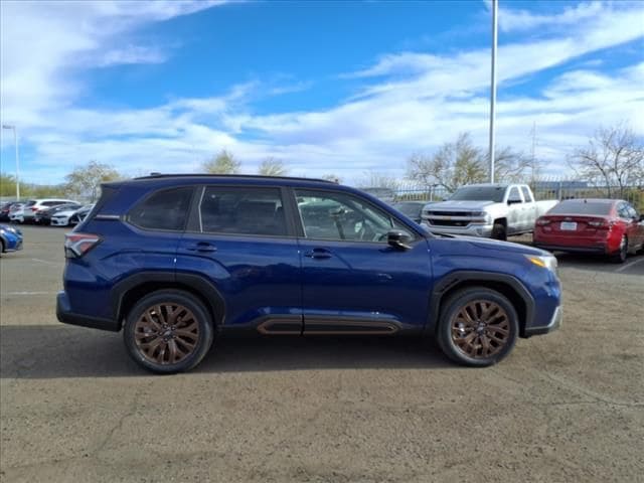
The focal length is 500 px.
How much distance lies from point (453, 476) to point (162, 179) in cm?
358

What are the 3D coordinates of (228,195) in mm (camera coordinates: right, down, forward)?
(-881, -433, 4738)

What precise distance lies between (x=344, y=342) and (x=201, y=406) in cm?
196

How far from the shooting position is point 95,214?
4.65 m

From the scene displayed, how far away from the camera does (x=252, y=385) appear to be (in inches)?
172

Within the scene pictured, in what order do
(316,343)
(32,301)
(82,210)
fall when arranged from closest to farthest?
(316,343)
(32,301)
(82,210)

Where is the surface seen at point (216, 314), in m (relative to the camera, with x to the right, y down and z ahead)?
(-0.97, 0.67, 4.59)

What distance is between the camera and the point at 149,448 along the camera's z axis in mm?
3357

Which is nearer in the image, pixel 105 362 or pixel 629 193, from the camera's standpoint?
pixel 105 362

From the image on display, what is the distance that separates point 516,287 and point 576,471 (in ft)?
6.35

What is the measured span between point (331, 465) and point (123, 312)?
2587 mm

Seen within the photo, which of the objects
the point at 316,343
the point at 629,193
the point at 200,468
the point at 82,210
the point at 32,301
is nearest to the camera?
the point at 200,468

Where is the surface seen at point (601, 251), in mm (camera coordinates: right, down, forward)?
(6293, 215, 11281)

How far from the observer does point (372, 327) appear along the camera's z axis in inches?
181

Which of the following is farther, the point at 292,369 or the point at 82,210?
the point at 82,210

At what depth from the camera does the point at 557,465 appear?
308 cm

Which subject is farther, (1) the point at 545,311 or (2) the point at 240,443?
(1) the point at 545,311

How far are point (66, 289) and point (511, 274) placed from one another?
4.11 metres

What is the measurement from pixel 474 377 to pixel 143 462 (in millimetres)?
2831

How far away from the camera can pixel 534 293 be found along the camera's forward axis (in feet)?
15.4

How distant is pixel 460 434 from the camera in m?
3.48

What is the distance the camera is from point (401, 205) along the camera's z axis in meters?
19.5

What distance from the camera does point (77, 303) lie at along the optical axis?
15.0 ft
